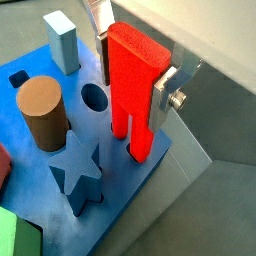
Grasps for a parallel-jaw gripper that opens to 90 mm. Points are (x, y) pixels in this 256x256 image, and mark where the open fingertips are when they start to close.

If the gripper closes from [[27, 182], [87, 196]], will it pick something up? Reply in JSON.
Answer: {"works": false, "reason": "finger_hits_object"}

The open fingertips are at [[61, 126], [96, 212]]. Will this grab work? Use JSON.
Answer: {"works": false, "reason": "blocked"}

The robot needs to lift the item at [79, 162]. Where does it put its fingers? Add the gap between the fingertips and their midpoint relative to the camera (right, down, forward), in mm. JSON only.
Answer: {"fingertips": [[44, 194], [111, 162]], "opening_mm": 65, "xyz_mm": [-43, 36, 151]}

